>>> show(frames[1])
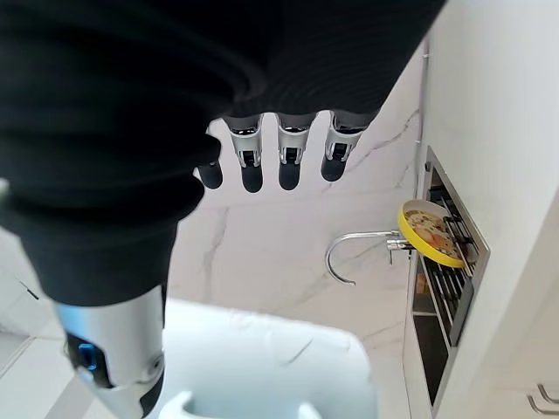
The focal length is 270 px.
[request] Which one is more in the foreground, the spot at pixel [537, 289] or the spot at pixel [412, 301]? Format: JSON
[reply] {"value": "spot at pixel [537, 289]"}
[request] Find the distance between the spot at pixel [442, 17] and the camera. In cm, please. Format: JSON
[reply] {"value_cm": 52.7}
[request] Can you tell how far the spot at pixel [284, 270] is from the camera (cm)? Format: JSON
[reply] {"value_cm": 110.2}
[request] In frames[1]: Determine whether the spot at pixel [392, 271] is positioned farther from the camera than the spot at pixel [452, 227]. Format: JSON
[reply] {"value": true}
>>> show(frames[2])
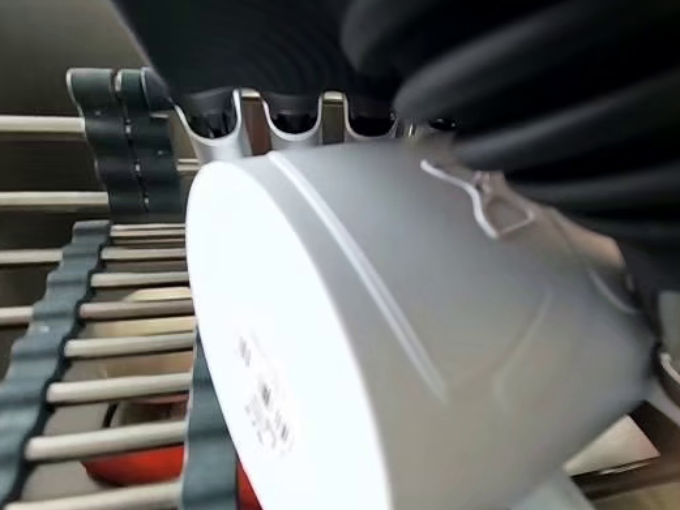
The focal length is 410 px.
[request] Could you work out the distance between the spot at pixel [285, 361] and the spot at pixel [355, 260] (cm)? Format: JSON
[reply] {"value_cm": 2.3}
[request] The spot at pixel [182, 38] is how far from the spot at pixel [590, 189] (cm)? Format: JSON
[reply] {"value_cm": 7.2}
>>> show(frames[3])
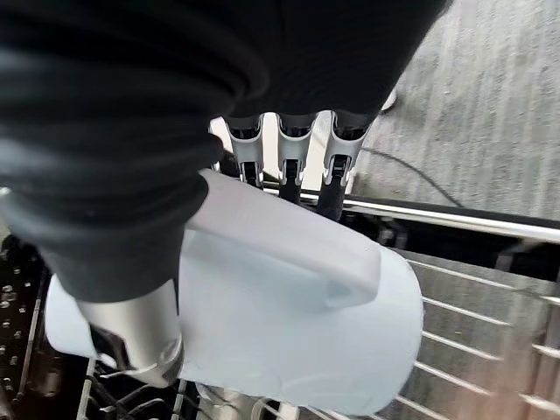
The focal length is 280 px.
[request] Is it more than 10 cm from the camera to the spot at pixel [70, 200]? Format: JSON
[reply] {"value": false}
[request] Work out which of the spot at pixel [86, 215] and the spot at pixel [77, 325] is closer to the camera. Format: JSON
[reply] {"value": "spot at pixel [86, 215]"}
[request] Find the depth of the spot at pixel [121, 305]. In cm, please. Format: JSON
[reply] {"value_cm": 6.4}
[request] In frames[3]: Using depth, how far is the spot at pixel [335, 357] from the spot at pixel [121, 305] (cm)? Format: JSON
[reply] {"value_cm": 8.6}
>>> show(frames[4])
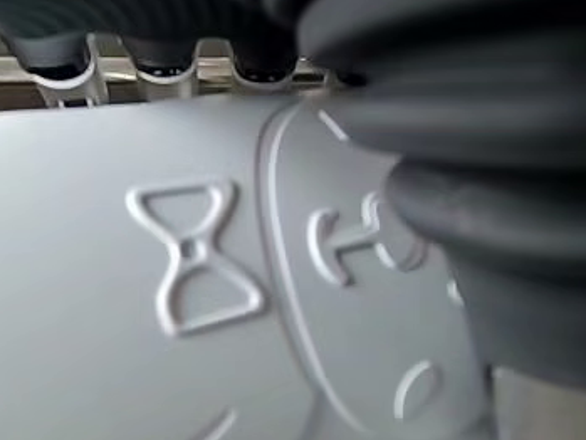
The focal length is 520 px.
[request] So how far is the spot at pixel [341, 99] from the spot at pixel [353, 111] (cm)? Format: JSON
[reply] {"value_cm": 0.4}
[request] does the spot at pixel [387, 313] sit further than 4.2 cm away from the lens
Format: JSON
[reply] {"value": true}
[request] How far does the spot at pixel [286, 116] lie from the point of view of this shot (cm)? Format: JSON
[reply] {"value_cm": 8.0}
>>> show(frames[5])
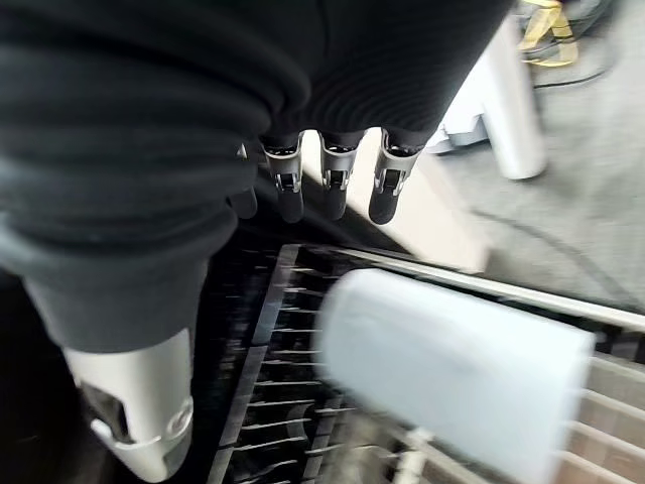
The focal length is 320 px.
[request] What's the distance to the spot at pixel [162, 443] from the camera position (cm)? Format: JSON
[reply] {"value_cm": 7.4}
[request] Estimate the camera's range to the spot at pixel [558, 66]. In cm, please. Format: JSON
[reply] {"value_cm": 56.7}
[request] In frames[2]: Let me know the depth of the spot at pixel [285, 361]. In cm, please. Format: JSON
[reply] {"value_cm": 7.2}
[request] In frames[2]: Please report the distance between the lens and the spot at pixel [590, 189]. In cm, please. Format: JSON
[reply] {"value_cm": 5.5}
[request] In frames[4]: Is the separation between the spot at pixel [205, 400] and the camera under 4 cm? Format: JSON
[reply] {"value": false}
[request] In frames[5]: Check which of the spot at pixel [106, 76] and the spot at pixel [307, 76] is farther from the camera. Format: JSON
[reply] {"value": "spot at pixel [307, 76]"}
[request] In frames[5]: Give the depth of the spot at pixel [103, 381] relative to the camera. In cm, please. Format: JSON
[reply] {"value_cm": 6.1}
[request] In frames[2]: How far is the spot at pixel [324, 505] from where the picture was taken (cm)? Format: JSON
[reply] {"value_cm": 7.1}
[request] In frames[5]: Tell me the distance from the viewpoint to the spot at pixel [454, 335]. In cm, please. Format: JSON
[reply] {"value_cm": 17.6}
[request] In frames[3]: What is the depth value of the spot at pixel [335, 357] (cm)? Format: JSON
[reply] {"value_cm": 11.2}
